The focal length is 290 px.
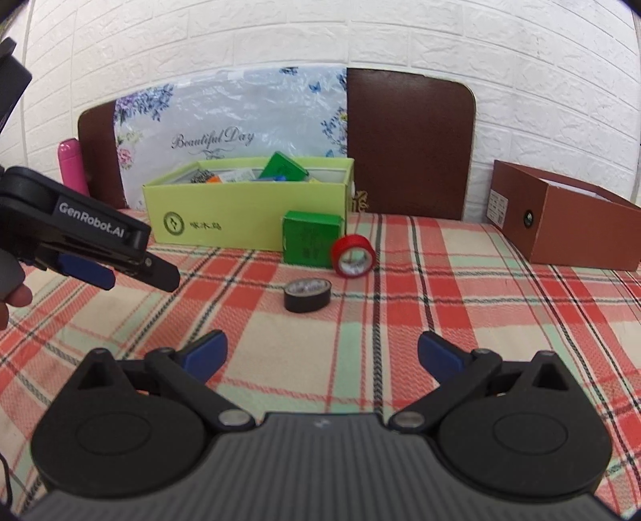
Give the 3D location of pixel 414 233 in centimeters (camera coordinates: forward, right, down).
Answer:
(40.8, 13.2, -3.7)

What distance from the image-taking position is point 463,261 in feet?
1.120

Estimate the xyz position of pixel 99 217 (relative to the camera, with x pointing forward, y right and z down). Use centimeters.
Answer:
(10.3, -9.7, -1.8)

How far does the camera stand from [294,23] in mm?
387

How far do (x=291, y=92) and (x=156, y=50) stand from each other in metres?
0.322

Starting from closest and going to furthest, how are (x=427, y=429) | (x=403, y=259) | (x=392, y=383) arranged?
1. (x=427, y=429)
2. (x=392, y=383)
3. (x=403, y=259)

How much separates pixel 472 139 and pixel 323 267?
0.332 m

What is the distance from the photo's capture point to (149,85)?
18.05 inches

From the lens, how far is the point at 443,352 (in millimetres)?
100

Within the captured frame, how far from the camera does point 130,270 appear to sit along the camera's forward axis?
5.41 inches

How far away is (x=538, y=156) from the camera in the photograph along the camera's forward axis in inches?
16.66

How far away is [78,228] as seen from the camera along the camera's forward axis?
0.311 ft

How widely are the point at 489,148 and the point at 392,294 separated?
352 mm

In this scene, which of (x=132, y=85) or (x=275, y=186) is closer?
(x=275, y=186)

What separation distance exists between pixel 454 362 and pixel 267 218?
0.288 m

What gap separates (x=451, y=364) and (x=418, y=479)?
0.062 m

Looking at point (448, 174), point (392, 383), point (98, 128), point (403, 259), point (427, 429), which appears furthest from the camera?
point (98, 128)

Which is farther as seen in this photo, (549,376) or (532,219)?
(532,219)

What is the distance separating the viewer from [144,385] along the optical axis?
2.94 inches

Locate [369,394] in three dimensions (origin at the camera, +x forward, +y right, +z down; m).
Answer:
(0.190, 0.034, 0.094)

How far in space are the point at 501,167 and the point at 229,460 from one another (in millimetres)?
514

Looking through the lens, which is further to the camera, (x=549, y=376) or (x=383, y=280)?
(x=383, y=280)

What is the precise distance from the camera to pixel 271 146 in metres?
0.471
